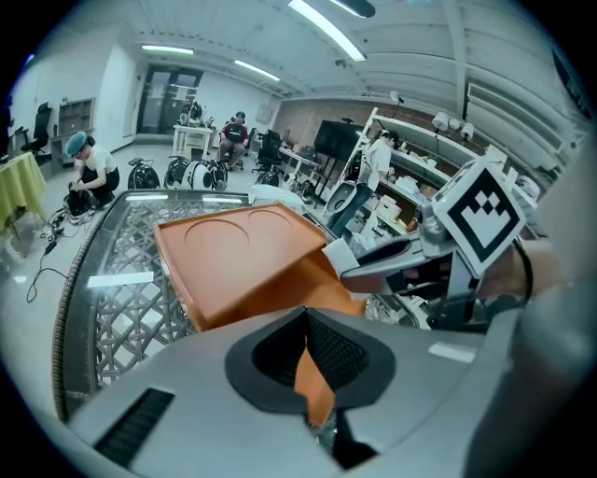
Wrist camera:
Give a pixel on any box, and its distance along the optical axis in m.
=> (233, 265), 0.145 m
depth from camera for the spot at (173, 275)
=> Around 0.094 m.
